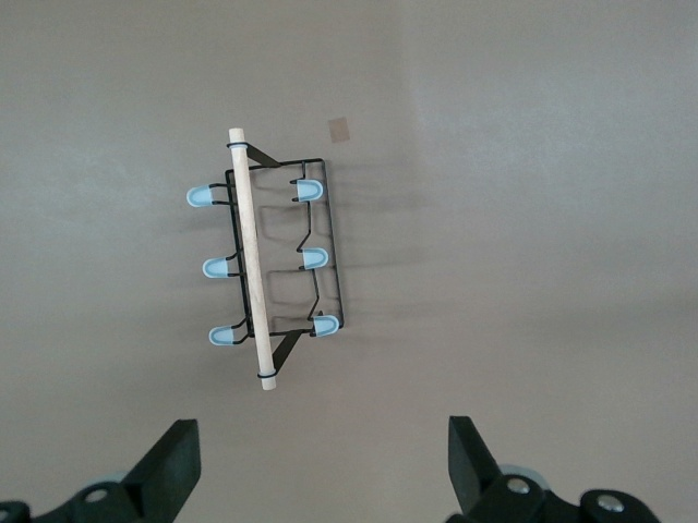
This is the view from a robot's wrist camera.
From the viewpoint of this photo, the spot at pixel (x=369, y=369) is 588 millimetres away.
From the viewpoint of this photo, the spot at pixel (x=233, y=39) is 538 millimetres away.
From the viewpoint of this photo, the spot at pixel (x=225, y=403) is 601 millimetres away.
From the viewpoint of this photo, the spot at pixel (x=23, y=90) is 555 millimetres away.
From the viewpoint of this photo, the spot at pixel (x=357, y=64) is 537 millimetres away.
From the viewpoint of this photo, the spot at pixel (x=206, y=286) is 580 millimetres away.
